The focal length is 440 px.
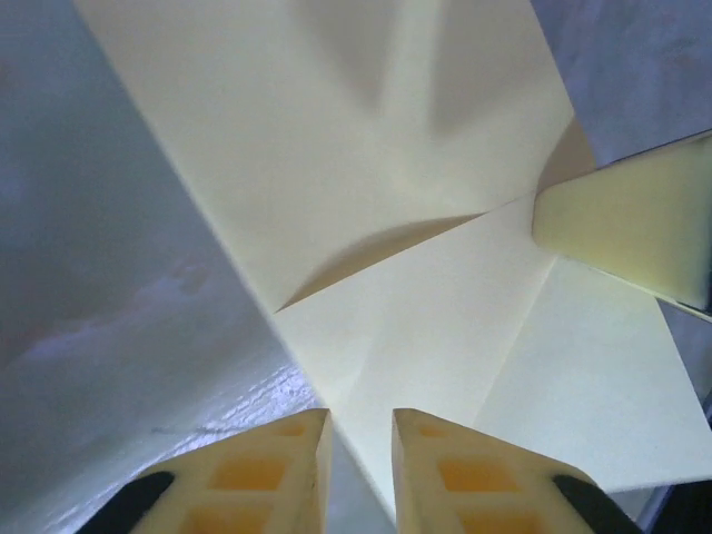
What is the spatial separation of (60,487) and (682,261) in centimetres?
14.3

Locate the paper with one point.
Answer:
(423, 278)

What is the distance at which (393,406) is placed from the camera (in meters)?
0.150

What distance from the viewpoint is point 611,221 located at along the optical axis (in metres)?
0.100

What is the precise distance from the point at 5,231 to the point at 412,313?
11.4 cm

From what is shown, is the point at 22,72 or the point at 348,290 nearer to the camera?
the point at 22,72

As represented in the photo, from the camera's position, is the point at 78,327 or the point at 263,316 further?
the point at 263,316

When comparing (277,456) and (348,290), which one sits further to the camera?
(348,290)

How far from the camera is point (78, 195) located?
9.7 cm

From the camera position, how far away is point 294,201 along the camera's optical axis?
5.00 inches

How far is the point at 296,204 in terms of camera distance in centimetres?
12.7

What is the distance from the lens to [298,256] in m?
0.129

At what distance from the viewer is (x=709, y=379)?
1.088 ft

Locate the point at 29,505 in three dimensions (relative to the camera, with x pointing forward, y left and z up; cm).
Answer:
(9.4, 7.1, -5.2)

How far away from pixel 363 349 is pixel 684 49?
302 mm

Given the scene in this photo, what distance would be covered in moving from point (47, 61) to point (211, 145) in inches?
1.47

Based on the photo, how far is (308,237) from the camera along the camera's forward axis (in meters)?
0.130

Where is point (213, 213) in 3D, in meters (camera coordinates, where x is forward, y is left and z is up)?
(0.114, 0.037, 0.014)
